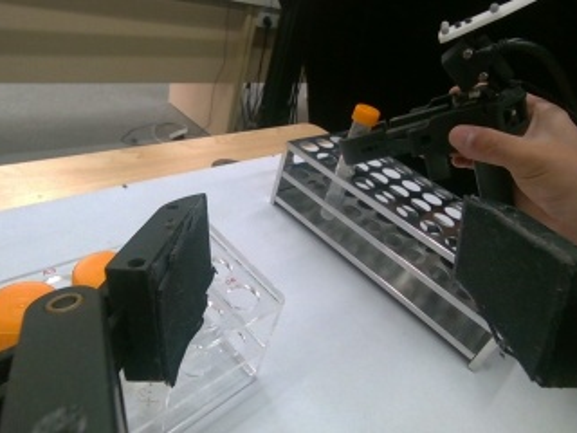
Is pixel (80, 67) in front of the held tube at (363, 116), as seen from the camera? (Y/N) N
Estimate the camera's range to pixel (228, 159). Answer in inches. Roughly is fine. 20
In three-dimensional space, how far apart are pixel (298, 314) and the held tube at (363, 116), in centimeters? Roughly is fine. 17
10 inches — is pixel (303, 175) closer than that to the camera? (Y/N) N
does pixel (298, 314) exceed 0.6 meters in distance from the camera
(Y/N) N
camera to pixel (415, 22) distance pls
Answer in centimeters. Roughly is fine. 113
